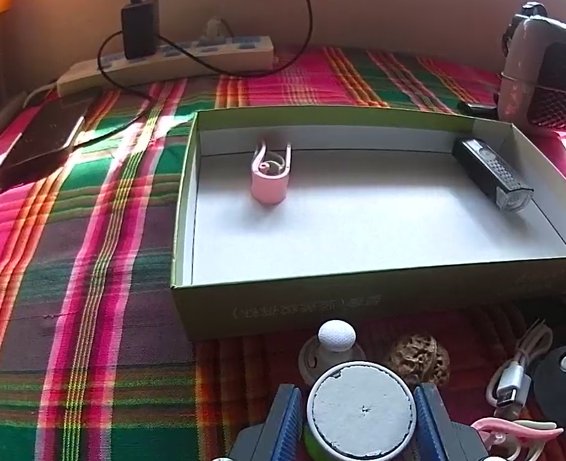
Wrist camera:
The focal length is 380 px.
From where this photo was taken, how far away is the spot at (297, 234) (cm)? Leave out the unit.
20.2
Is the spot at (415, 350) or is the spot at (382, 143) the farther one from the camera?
spot at (382, 143)
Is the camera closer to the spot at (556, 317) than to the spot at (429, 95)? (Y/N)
Y
